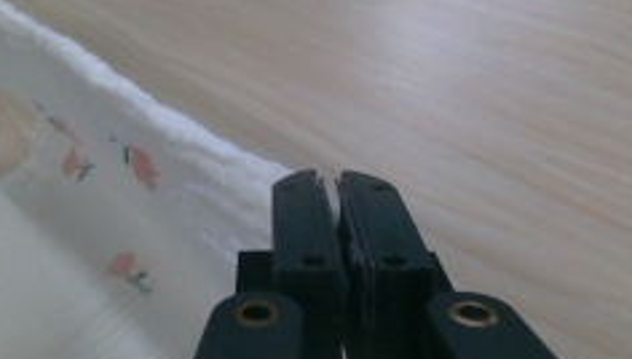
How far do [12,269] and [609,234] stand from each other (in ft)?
0.906

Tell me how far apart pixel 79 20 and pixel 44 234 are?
0.219 metres

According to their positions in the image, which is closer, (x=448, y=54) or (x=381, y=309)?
(x=381, y=309)

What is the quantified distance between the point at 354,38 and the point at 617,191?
0.590 feet

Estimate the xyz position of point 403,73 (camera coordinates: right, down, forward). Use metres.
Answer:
(0.050, -0.062, 0.343)

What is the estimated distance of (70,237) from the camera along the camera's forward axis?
288mm

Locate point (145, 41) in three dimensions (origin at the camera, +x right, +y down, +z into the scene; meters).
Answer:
(-0.121, -0.098, 0.408)

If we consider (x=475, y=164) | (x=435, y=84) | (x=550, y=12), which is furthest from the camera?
(x=550, y=12)

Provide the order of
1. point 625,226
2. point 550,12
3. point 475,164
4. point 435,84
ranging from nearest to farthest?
point 625,226 → point 475,164 → point 435,84 → point 550,12

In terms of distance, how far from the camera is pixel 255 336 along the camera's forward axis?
65mm

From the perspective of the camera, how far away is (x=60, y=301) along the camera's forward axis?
262 mm

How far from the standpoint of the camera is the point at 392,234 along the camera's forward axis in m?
0.083

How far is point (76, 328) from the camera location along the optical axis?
0.251 meters

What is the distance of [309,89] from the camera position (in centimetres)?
34.5

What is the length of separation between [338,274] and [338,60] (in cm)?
29.6

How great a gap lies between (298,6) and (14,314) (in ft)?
0.883

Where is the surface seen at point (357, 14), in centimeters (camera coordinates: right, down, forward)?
(2.7, -11.0, 39.2)

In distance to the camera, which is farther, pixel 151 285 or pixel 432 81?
pixel 432 81

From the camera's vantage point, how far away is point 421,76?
0.338 meters

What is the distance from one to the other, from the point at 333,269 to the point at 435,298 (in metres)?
0.013

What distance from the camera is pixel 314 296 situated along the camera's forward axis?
76mm

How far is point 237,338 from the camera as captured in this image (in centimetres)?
6.4

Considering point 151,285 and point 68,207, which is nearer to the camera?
point 151,285
